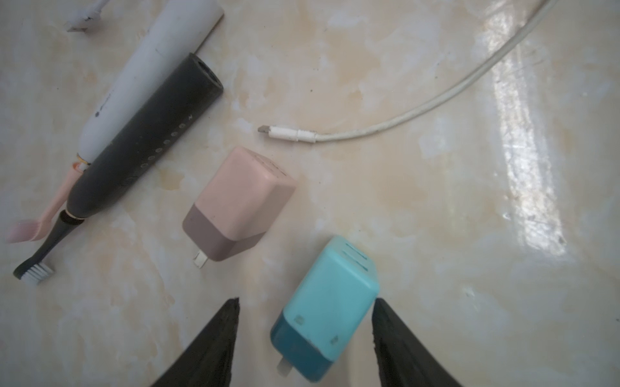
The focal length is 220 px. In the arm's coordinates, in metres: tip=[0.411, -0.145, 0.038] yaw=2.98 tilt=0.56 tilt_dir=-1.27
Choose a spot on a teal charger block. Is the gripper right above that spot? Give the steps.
Teal charger block: at (328, 301)
Spot straight below the gripper: (307, 311)
Offset right in the picture ≈ 0.012 m
Offset up in the picture ≈ 0.011 m
Picture right, in the arm's axes = (cos(yaw), sin(yaw)) = (cos(2.98), sin(2.98)) = (-0.987, 0.161)
Picture up, in the arm's axes = (-sin(yaw), cos(yaw)) = (-0.161, -0.987)
Move = offset right · picture right + offset up · picture up = 0.012 · (-0.987, 0.161) + 0.011 · (-0.161, -0.987) = (-0.014, -0.009) m
Goal = tip + move = (0.411, -0.145) + (-0.014, -0.009) = (0.397, -0.154) m
Length of the move = √((-0.014)² + (-0.009)²) = 0.017 m
Lined up (within 0.02 m)? 0.017 < 0.02, so yes
